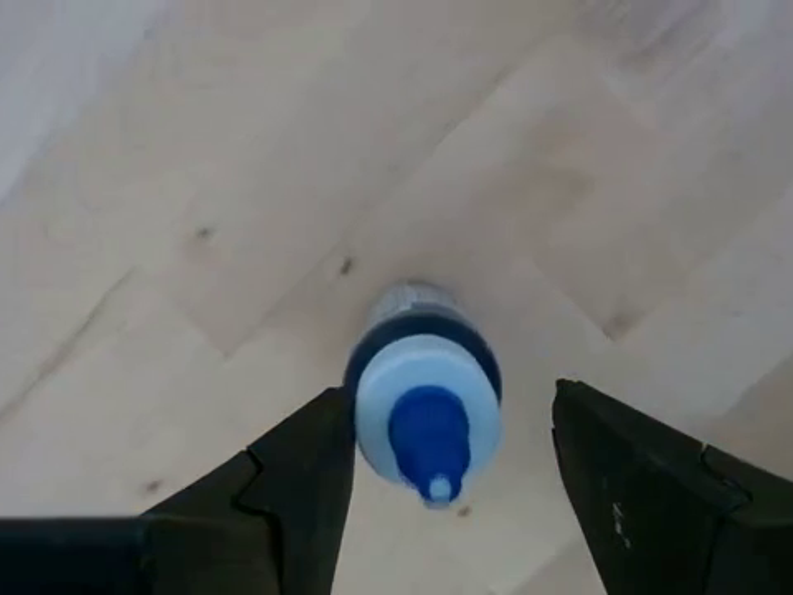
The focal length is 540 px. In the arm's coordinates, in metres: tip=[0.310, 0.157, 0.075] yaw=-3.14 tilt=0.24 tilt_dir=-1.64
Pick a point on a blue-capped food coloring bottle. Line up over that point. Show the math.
Blue-capped food coloring bottle: at (423, 397)
Spot straight below the gripper: (450, 395)
Offset right in the picture ≈ -0.006 m
Offset up in the picture ≈ 0.002 m
Picture right, in the arm's axes = (cos(yaw), sin(yaw)) = (cos(-3.14), sin(-3.14)) = (-1.000, -0.002)
Picture up, in the arm's axes = (-sin(yaw), cos(yaw)) = (0.002, -1.000)
Move = offset right * picture right + offset up * picture up = -0.006 * (-1.000, -0.002) + 0.002 * (0.002, -1.000) = (0.006, -0.002) m
New position = tip + move = (0.310, 0.157) + (0.006, -0.002) = (0.316, 0.155) m
Distance to move = sqrt(0.006^2 + (-0.002)^2) = 0.006 m
Lined up before the move (within 0.02 m)? 0.006 < 0.02, so yes
